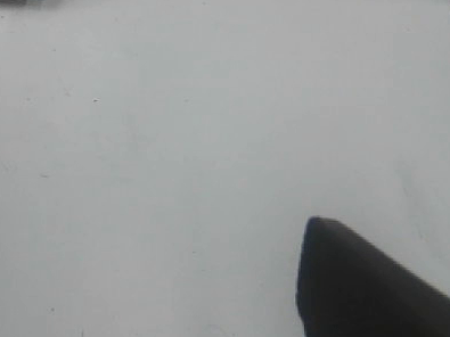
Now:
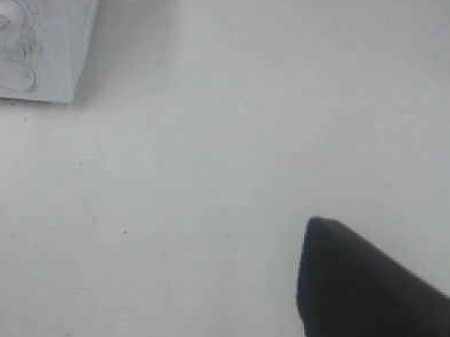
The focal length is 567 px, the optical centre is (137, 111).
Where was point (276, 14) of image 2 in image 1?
out of view
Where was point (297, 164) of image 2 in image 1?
[250, 50]
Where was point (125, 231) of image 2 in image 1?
[95, 103]
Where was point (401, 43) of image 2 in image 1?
out of view
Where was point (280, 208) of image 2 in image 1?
[234, 84]
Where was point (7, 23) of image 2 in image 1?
out of view
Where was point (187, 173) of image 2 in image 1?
[151, 58]
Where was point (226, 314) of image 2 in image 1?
[185, 163]
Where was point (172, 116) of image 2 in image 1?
[137, 14]
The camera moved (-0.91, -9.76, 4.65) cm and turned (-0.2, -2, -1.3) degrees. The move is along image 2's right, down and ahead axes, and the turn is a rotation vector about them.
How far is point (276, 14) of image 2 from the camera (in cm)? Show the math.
Same point in image 1: out of view, so can't triangulate
Depth ≈ 57.6 cm
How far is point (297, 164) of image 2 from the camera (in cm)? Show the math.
Same point in image 1: (250, 50)
Lens distortion: small
Corrected for the turn = (250, 50) rotated by (0.2, 2, 1.3) degrees = (272, 50)
Parallax in y = 50 − 164 = -114 px
Pixels from centre = 50 − 111 = -61 px
Depth = (focal length × move down − pixels from centre × move ahead) / parallax = (567 × (-9.76) − (-61) × 4.65) / (-114) = (-5533.92 − (-283.65)) / (-114) = -5250.27 / (-114) = 46.1 cm
